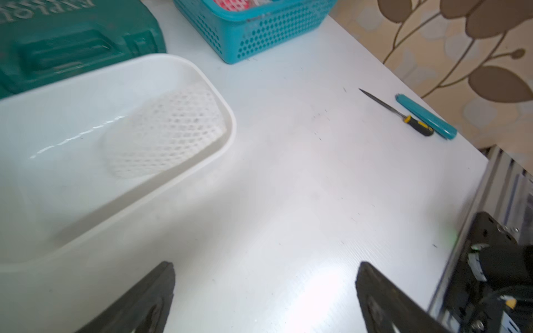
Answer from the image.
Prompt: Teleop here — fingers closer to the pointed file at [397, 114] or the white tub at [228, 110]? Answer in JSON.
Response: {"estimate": "white tub"}

